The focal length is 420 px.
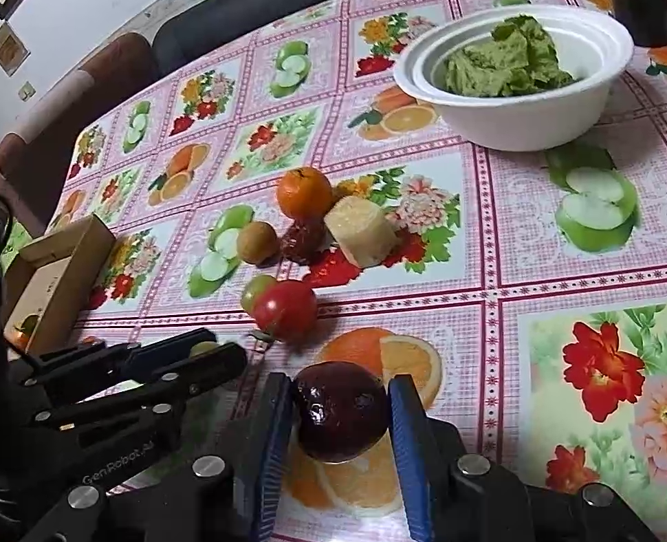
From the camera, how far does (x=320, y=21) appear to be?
43.6 cm

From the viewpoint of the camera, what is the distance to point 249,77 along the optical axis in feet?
1.484

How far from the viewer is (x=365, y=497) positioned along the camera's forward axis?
0.503ft

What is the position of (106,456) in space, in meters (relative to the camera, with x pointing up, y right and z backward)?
(-0.065, -0.080, -0.123)

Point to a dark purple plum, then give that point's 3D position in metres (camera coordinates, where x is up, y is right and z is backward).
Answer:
(339,410), at (-0.038, 0.002, -0.110)

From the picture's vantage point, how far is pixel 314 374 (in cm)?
11.8

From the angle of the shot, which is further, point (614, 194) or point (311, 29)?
point (311, 29)

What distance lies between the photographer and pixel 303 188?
0.861 ft

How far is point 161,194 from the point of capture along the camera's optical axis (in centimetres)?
41.8

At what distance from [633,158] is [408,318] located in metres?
0.163

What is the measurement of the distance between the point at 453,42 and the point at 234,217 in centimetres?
21.2

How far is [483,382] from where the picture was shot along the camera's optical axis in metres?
0.164

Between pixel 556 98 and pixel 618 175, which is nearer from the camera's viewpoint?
pixel 556 98

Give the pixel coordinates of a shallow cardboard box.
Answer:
(58,279)

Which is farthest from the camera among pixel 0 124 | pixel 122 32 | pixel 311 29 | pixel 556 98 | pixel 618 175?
pixel 0 124

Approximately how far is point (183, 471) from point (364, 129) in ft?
0.966

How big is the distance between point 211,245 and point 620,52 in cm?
30.9

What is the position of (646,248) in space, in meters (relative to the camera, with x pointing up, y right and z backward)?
(0.011, 0.149, -0.162)

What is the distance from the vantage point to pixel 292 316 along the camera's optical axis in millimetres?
205

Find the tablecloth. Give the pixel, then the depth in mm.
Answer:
(635, 231), 169 mm
